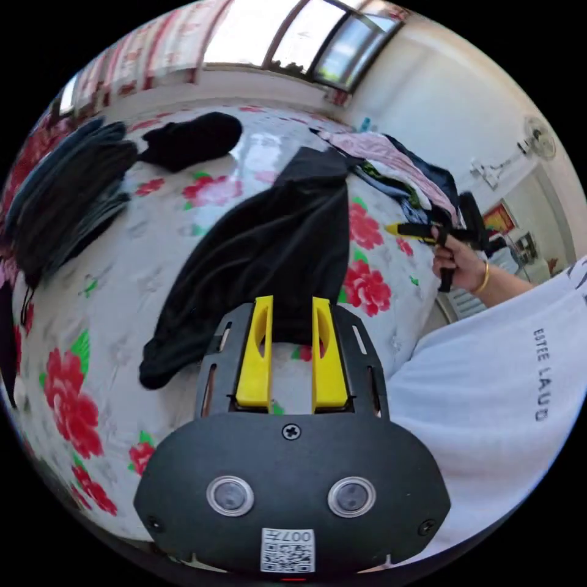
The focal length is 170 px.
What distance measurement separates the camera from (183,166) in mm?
371

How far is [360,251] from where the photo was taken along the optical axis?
421 mm

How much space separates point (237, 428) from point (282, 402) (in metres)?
0.20

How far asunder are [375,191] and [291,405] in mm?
865

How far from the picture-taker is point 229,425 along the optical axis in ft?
0.15

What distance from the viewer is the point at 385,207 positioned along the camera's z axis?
607 mm

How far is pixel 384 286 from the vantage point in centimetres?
39.7

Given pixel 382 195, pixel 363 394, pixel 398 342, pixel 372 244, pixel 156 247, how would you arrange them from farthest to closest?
pixel 382 195 > pixel 372 244 > pixel 398 342 > pixel 156 247 > pixel 363 394

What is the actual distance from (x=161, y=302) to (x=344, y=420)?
30.7cm

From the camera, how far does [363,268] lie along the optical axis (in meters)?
0.40

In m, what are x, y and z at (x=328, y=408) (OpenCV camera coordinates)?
(0.014, 0.046, 0.062)

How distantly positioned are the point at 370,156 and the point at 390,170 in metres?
0.15

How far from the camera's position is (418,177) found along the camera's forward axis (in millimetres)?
694

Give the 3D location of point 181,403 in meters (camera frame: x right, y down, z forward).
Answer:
(-0.161, 0.148, 0.184)

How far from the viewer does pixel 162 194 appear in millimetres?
321

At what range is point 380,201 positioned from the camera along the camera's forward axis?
2.017ft

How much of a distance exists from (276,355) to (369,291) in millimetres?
254

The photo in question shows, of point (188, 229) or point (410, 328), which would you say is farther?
point (410, 328)

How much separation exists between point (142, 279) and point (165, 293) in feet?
0.20

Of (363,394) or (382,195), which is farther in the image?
(382,195)

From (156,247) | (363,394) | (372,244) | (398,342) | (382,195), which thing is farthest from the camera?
(382,195)

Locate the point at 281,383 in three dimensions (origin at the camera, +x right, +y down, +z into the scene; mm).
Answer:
(-19, 124, 232)

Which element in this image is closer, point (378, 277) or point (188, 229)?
point (188, 229)
